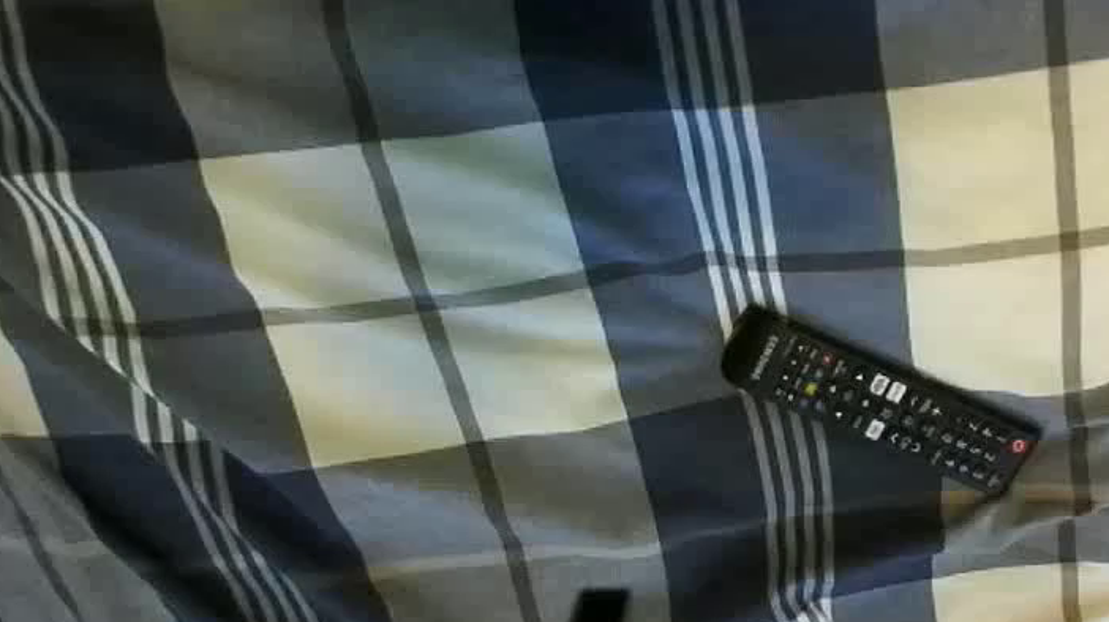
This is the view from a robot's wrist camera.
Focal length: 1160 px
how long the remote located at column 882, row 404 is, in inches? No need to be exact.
I'd put the remote located at column 882, row 404 at 7 inches.

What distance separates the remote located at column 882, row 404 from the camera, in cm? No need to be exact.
60 centimeters, roughly.

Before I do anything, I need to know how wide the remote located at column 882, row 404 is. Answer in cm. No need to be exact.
4 centimeters or so.

